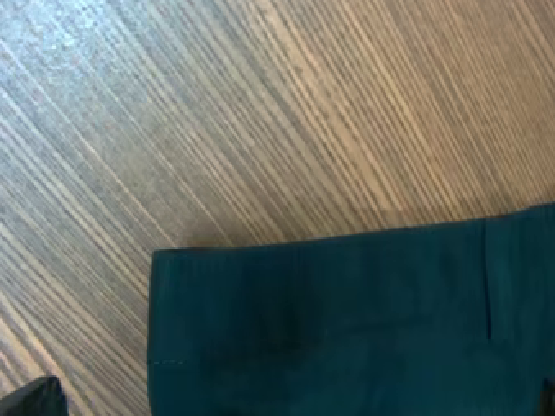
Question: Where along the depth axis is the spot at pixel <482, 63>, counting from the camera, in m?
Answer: around 0.215 m

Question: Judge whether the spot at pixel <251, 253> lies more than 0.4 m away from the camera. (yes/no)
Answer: no

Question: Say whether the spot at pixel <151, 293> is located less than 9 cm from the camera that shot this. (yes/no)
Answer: no

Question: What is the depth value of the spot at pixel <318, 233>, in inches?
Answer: around 8.0 in

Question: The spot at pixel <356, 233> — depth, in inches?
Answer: around 8.2 in

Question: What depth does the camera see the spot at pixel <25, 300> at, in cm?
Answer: around 18.2 cm

